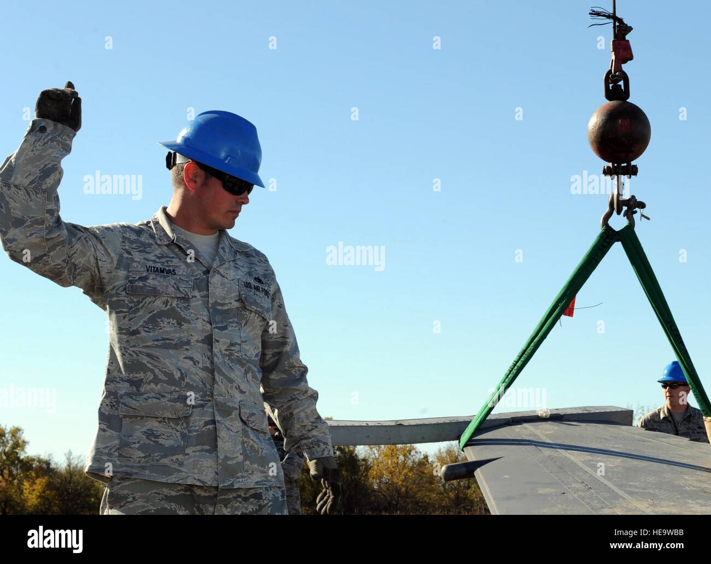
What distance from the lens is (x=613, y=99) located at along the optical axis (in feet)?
23.6

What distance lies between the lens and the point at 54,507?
28.4 m

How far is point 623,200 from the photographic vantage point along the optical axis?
7.14 metres

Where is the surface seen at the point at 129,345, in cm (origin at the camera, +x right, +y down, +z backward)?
(-97, 27, -383)

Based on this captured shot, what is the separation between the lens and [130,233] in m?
4.06

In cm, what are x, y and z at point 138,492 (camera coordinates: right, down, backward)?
(-89, 86, -365)

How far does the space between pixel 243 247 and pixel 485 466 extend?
9.27 ft

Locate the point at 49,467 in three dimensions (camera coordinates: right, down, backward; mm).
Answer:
(-10734, 6513, -31281)

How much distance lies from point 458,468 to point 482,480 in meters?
0.67

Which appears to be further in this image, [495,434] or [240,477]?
[495,434]

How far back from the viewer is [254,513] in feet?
12.6

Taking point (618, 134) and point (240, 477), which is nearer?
point (240, 477)

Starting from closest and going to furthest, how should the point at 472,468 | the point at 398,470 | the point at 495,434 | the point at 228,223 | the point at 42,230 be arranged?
1. the point at 42,230
2. the point at 228,223
3. the point at 472,468
4. the point at 495,434
5. the point at 398,470

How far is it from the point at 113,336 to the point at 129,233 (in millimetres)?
493

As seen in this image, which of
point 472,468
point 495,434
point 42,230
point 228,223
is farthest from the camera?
point 495,434

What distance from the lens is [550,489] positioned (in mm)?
5074

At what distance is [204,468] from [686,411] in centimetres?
923

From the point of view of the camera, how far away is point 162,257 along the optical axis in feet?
13.3

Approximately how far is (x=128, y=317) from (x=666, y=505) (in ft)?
9.29

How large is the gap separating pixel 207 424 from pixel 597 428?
18.3 feet

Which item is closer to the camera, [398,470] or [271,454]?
[271,454]

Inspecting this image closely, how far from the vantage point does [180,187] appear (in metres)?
4.25

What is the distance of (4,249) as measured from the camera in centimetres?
355
